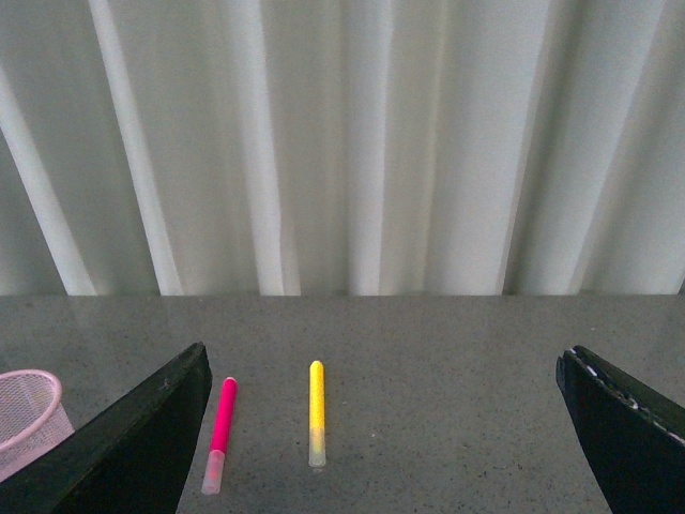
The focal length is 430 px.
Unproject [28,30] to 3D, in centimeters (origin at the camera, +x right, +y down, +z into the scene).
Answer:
(-35.6, -26.2, 47.8)

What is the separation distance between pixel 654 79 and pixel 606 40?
0.259 ft

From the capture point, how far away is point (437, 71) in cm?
51.4

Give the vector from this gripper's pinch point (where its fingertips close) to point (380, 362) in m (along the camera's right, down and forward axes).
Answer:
(0.038, 0.099, 0.417)

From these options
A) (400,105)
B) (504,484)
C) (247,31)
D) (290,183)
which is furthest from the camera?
(290,183)

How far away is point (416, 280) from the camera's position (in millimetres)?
679

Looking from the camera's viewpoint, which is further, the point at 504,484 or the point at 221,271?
the point at 221,271

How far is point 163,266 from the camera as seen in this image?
623 millimetres

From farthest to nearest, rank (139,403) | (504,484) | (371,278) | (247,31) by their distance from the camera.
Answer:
(371,278) → (247,31) → (504,484) → (139,403)

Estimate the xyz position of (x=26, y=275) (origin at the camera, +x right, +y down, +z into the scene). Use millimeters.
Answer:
(-497, 21, 663)

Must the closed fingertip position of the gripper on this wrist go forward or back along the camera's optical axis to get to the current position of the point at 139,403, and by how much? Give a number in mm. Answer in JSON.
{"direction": "back", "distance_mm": 24}

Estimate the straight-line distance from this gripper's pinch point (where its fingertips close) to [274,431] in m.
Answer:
0.364

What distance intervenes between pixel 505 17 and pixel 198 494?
570mm

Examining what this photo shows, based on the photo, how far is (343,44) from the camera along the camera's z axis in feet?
1.633

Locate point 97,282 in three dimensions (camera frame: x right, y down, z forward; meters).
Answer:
(-0.370, 0.030, 0.639)

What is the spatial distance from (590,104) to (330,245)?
386mm

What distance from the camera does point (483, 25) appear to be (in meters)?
0.480

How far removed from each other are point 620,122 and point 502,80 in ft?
0.514

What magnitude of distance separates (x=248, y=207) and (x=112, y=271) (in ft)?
0.806

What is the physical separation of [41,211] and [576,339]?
72.6 centimetres

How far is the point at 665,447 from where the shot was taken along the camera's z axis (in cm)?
7.0

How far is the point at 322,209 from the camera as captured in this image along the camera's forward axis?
0.607 m

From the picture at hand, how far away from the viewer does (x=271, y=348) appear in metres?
0.544

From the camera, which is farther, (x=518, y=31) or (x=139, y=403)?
(x=518, y=31)

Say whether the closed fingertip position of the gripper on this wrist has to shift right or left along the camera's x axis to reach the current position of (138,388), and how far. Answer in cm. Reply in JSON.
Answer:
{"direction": "left", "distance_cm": 4.7}

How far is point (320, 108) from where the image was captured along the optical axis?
0.538m
